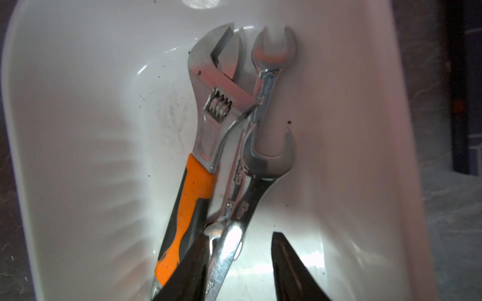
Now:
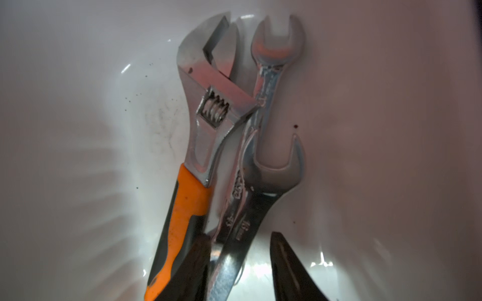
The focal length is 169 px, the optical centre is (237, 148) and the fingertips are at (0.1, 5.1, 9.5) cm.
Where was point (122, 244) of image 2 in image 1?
[135, 225]
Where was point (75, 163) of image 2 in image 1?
[97, 151]
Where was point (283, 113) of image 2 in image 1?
[278, 110]
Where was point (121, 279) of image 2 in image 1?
[134, 255]
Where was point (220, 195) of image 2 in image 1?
[223, 180]
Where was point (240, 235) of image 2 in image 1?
[240, 214]
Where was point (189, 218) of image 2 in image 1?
[196, 201]
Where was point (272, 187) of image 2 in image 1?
[268, 173]
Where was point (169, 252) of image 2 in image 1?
[178, 230]
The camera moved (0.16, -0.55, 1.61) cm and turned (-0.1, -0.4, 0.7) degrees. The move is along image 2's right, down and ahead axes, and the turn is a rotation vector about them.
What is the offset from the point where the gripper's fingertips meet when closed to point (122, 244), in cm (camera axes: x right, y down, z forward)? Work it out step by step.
Match in image 1: (135, 225)
Lens distortion: small
Corrected for the turn = (135, 225) rotated by (0.1, 0.4, -0.7) degrees = (138, 226)
Shift in y = 226 − 244 = -18 px
Pixels from centre = 226 − 148 = 78 px
Depth = (focal length × move down − pixels from centre × move ahead) ÷ shift = (169 × (-0.55) − 78 × 1.61) ÷ (-18) = (-92.95 − 125.58) ÷ (-18) = -218.53 ÷ (-18) = 12.1 cm
Right of the camera ≈ -8.2 cm
Down from the camera ≈ 6.3 cm
From the fingertips = (right, down, depth) − fingertips = (-8.2, 6.3, 12.1) − (0.1, 5.1, 9.5) = (-8.3, 1.2, 2.6) cm
Between the fingers? no
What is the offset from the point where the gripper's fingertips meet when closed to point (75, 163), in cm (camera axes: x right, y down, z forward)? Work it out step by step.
Match in image 1: (97, 151)
Lens distortion: small
Corrected for the turn = (97, 151) rotated by (0.1, 0.4, -0.7) degrees = (99, 152)
Shift in x = 99 − 75 = 24 px
Pixels from centre = 99 − 237 = -138 px
Depth = (focal length × move right − pixels from centre × move ahead) ÷ shift = (169 × 0.16 − (-138) × 1.61) ÷ 24 = (27.04 − (-222.18)) ÷ 24 = 249.22 ÷ 24 = 10.4 cm
Right of the camera = (x − centre x) × depth ÷ focal length = (75 − 237) × 10.4 ÷ 169 = -10.0 cm
Down from the camera = (y − centre y) × depth ÷ focal length = (163 − 148) × 10.4 ÷ 169 = 0.9 cm
From the fingertips = (right, down, depth) − fingertips = (-10.0, 0.9, 10.4) − (0.1, 5.1, 9.5) = (-10.1, -4.2, 0.9) cm
Between the fingers? no
